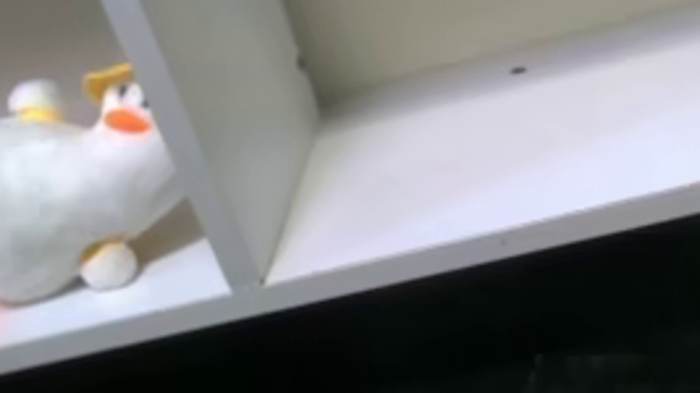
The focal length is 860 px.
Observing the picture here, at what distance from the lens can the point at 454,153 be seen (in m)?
0.380

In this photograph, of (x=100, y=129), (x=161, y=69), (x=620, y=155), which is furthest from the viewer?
(x=100, y=129)

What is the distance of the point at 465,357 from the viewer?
0.391 metres

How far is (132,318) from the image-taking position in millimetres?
339

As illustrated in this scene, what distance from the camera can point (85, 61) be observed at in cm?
46.4

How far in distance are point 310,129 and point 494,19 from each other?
0.401ft

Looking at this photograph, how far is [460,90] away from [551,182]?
0.135m

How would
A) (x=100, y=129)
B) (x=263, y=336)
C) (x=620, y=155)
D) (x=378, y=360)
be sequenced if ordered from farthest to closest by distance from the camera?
(x=263, y=336) > (x=378, y=360) > (x=100, y=129) > (x=620, y=155)

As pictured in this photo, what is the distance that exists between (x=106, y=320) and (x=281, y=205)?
0.276 feet

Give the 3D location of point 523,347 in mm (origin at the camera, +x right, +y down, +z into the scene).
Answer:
(79, 69, 383)

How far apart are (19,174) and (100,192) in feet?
0.101

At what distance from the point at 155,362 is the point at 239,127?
7.21 inches

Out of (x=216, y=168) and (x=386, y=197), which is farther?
(x=386, y=197)

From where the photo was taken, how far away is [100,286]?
0.363 m

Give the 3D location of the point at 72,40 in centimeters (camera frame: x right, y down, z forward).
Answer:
(-14.0, -8.0, 46.0)

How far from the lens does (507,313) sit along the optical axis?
412 mm

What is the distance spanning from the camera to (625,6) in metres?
0.469

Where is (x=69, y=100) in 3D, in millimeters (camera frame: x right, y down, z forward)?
(-141, -48, 458)

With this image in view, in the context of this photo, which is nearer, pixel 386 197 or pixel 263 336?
pixel 386 197

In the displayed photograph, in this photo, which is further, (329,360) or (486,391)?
(329,360)

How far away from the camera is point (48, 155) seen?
1.150 ft

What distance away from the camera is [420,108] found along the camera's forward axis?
1.457ft

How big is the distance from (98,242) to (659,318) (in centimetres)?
24.1
